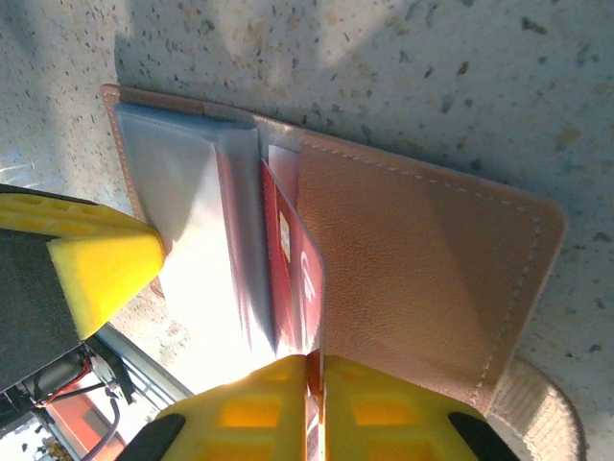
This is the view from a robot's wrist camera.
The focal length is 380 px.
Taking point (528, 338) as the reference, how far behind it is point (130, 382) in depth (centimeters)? From the viewpoint, point (130, 382) is farther than point (528, 338) by approximately 29.4 centimeters.
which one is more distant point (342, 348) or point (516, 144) Looking at point (342, 348) and point (516, 144), the one further back is point (342, 348).
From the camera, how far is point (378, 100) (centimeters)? Along the camera's viewing axis, point (378, 100) is 8.3 centimeters out.
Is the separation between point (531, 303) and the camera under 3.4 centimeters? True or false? False.
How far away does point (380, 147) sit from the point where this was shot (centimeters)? Point (380, 147) has a depth from the camera of 8.7 centimeters.
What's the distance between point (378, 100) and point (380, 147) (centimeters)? The distance from point (378, 100) to point (380, 147) is 1.1 centimeters.
